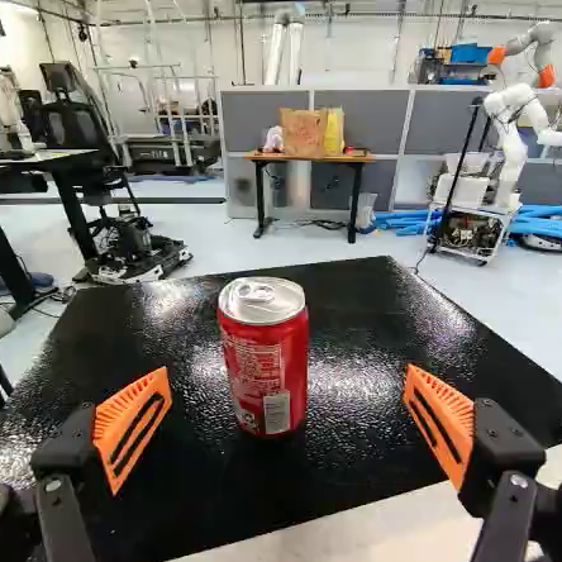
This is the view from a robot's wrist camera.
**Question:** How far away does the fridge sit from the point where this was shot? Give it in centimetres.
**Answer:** I can't tell, because I don't see any fridge.

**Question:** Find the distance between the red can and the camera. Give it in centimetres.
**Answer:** Around 18.4 cm.

